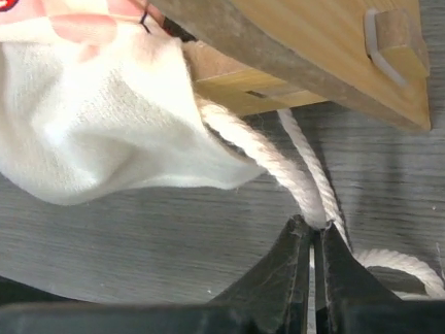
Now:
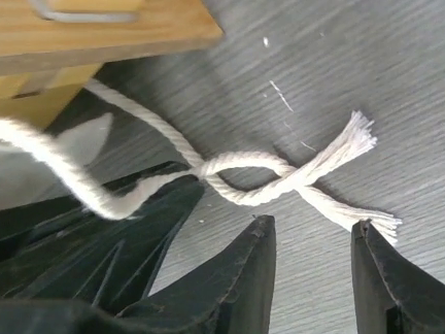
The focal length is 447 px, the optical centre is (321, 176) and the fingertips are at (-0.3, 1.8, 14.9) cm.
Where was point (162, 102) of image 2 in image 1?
[322, 151]
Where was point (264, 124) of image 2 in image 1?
[414, 233]
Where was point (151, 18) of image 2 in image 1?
[406, 90]
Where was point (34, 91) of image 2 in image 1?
[267, 94]
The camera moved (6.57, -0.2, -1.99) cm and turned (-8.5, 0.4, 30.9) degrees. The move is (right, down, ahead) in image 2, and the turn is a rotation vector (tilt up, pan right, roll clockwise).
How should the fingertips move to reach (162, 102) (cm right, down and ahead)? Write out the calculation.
Match in image 1: (322, 151)
Lens distortion: small
Corrected for the turn = (322, 151) rotated by (8.5, -0.4, -30.9) degrees = (288, 91)
Parallax in x = 288 - 162 = 126 px
Pixels from centre = 288 - 321 = -33 px
Depth = (focal length × move right - pixels from centre × move ahead) / parallax = (447 × 6.57 - (-33) × (-1.99)) / 126 = (2936.79 - 65.67) / 126 = 2871.12 / 126 = 22.8 cm
Right of the camera = (x - centre x) × depth / focal length = (162 - 321) × 22.8 / 447 = -8.1 cm
Down from the camera = (y - centre y) × depth / focal length = (102 - 176) × 22.8 / 447 = -3.8 cm
Offset = (right, down, depth) - fingertips = (-8.1, -3.8, 22.8) - (-0.3, 1.8, 14.9) = (-7.8, -5.6, 7.9) cm
Between the fingers? no
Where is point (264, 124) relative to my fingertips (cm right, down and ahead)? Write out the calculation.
Match in image 1: (414, 233)
Lens distortion: small
Corrected for the turn = (414, 233) rotated by (8.5, -0.4, -30.9) degrees = (410, 115)
Parallax in x = 410 - 264 = 146 px
Pixels from centre = 410 - 321 = 89 px
Depth = (focal length × move right - pixels from centre × move ahead) / parallax = (447 × 6.57 - 89 × (-1.99)) / 146 = (2936.79 - (-177.11)) / 146 = 3113.9 / 146 = 21.3 cm
Right of the camera = (x - centre x) × depth / focal length = (264 - 321) × 21.3 / 447 = -2.7 cm
Down from the camera = (y - centre y) × depth / focal length = (124 - 176) × 21.3 / 447 = -2.5 cm
Offset = (right, down, depth) - fingertips = (-2.7, -2.5, 21.3) - (-0.3, 1.8, 14.9) = (-2.4, -4.3, 6.4) cm
Between the fingers? no
